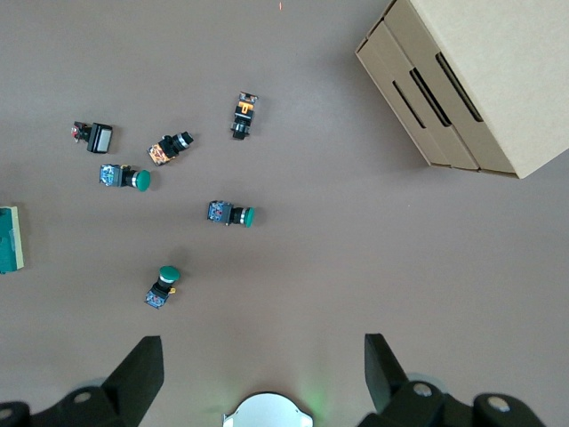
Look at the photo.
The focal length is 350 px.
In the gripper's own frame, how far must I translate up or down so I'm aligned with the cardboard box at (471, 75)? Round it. The gripper should go 18 centimetres up.
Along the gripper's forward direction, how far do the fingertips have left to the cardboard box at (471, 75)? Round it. 21 centimetres in the pointing direction.
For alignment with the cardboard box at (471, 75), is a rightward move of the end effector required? yes
